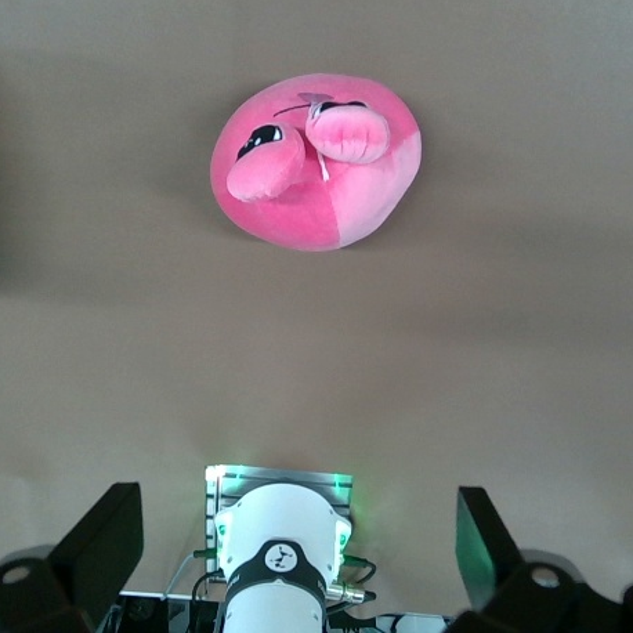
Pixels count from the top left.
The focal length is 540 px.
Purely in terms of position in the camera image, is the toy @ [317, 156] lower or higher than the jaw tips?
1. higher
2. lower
1
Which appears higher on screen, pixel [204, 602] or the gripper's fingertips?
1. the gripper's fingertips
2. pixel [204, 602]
1
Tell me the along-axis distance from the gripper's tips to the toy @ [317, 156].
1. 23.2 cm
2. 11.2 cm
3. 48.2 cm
1
